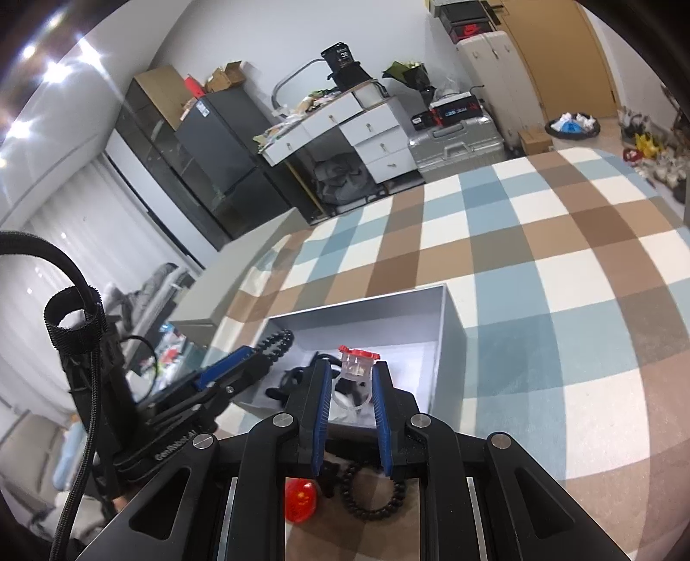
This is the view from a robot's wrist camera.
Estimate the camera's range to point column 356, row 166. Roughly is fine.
Somewhere near 181 cm.
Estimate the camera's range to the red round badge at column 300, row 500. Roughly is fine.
Somewhere near 17 cm.
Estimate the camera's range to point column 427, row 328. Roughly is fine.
Somewhere near 21 cm.
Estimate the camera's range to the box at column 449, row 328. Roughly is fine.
Somewhere near 16 cm.
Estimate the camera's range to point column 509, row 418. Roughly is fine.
Somewhere near 14 cm.
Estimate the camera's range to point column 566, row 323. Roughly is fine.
Somewhere near 16 cm.
